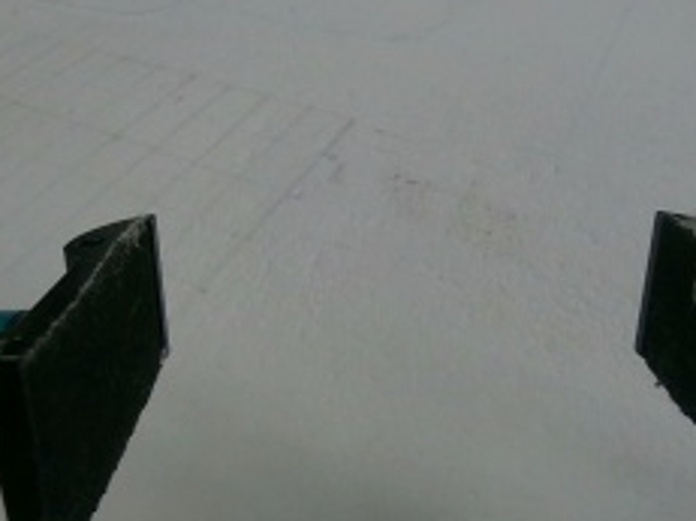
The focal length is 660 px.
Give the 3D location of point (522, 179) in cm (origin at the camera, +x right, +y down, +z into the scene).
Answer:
(5.8, -2.7, 21.9)

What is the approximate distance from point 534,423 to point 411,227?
7.3 cm

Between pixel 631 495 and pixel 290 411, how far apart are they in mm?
79

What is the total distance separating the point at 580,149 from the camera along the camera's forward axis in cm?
22.9

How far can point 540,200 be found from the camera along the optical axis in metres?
0.212

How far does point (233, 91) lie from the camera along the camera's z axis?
265 mm

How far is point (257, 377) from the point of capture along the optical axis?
16.9 centimetres

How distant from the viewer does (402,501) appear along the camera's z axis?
0.146m

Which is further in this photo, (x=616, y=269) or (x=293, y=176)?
(x=293, y=176)

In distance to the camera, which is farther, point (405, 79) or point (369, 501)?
point (405, 79)

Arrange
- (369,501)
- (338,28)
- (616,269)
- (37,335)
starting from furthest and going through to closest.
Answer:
(338,28), (616,269), (369,501), (37,335)

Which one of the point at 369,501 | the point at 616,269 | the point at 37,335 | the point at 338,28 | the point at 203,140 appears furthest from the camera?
the point at 338,28

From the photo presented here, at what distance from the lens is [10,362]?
0.062 m

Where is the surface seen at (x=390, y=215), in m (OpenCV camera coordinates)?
(0.013, -0.015, 0.210)

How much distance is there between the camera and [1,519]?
0.145m

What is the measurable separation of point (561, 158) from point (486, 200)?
35 mm

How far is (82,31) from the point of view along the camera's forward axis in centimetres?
31.0

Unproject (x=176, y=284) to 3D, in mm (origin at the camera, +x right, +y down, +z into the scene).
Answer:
(-51, 7, 193)

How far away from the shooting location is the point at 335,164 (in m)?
0.229

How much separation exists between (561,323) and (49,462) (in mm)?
141

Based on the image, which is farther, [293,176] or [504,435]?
[293,176]

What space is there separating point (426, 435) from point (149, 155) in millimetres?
145

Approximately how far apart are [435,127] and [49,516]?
0.656ft
